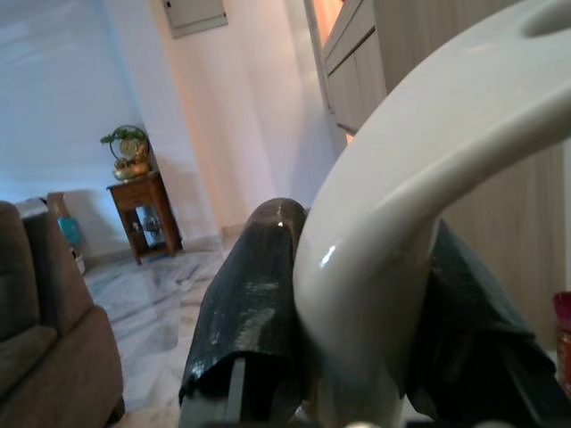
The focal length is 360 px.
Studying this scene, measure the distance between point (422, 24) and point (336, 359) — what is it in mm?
1047

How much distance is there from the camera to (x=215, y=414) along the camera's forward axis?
2.50 inches

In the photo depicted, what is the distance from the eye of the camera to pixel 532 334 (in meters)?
0.070

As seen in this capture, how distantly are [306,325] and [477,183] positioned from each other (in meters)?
0.036

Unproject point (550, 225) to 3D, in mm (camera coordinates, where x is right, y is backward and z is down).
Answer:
(745, -1022, 39)

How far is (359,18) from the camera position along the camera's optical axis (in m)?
1.095

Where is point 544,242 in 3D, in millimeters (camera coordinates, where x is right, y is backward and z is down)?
(740, -1040, 91)

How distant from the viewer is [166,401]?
1.373 meters

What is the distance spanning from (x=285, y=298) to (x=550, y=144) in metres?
0.048

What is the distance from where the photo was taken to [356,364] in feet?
0.202

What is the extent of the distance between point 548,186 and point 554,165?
60 millimetres

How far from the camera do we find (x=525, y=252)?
3.453 ft

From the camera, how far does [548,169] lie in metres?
0.976

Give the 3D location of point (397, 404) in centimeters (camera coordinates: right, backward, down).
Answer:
(2.1, -7.0, 3.7)

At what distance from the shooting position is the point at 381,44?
933mm

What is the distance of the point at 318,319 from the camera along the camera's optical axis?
0.190ft

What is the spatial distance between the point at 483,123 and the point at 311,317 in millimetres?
40

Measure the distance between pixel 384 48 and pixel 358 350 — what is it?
1010 mm
